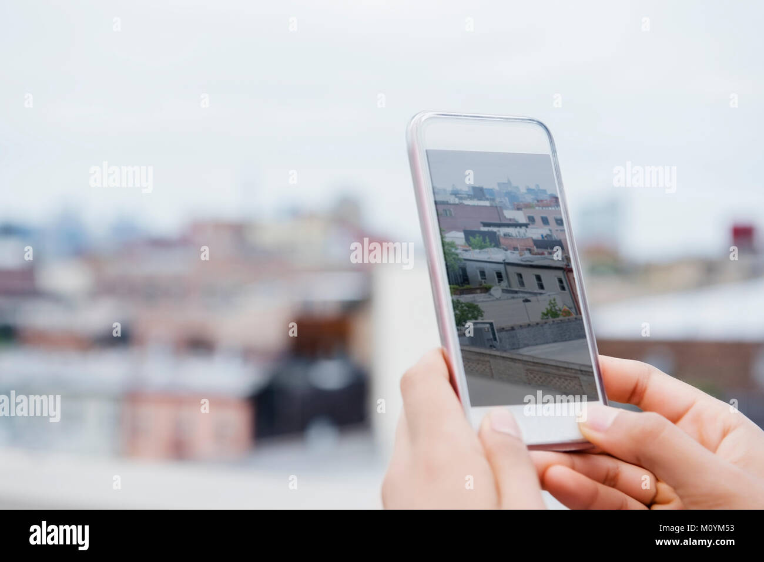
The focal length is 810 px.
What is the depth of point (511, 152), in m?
0.33
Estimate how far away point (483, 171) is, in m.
0.32
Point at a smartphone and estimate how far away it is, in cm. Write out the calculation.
Pixel: (504, 272)
Opposite edges: (463, 114), (552, 448)
Size in the image = sqrt((552 - 463)^2 + (448 - 114)^2) = 346 px
Real size ≈ 13.6 cm
Depth = focal length * real size / size in the image = 810 * 13.6 / 346 = 31.8 cm
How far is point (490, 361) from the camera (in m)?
0.30
